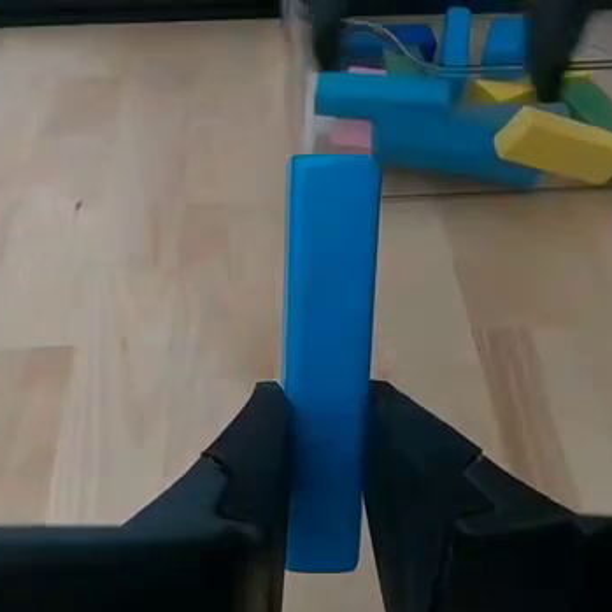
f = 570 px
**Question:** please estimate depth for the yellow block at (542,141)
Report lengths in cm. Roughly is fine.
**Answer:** ~30 centimetres.

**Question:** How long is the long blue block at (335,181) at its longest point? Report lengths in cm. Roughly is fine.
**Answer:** ~7 centimetres.

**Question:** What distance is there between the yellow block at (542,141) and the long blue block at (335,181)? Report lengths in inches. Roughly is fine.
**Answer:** ~10 inches.

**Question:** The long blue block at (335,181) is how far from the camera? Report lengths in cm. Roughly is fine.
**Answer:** ~9 centimetres.

